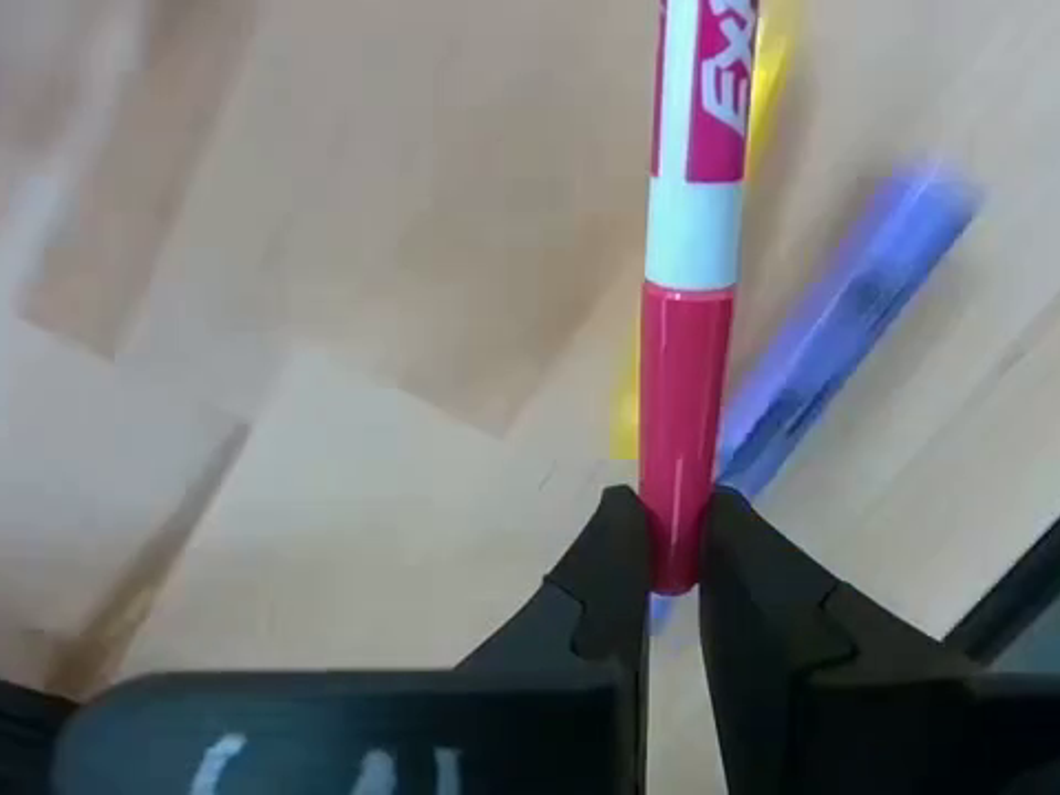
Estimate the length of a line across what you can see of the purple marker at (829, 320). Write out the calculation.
Physical size: about 1.8 cm
Edge pixels: (802, 300), (869, 351)
Size in the image = sqrt((869 - 802)^2 + (351 - 300)^2) = 84 px
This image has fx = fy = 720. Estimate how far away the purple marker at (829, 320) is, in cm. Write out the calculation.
Distance = focal length * physical size / size in the image = 720 * 1.8 / 84 = 15.4 cm
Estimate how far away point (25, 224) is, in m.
0.125
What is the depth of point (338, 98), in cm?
12.5
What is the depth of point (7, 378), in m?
0.135
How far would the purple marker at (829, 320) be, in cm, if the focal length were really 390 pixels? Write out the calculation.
Distance = focal length * physical size / size in the image = 390 * 1.8 / 84 = 8.4 cm
